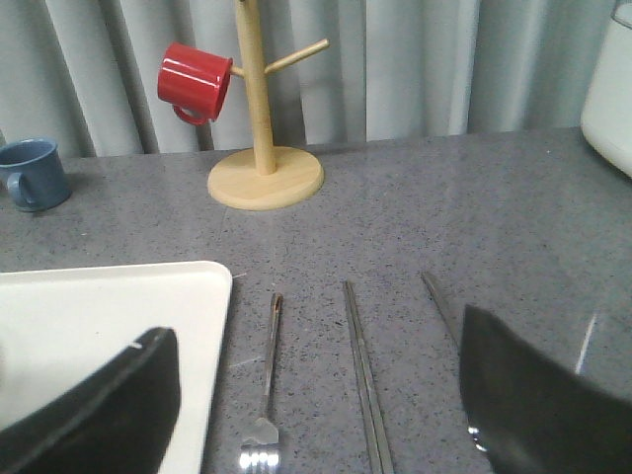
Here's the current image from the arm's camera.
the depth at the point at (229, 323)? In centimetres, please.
The depth is 42.5 cm.
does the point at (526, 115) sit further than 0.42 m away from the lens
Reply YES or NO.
YES
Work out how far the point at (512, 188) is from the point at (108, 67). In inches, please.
My estimate is 21.5 in.
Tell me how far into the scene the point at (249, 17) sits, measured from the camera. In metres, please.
Roughly 0.513 m.
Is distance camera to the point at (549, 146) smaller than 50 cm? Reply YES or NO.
NO
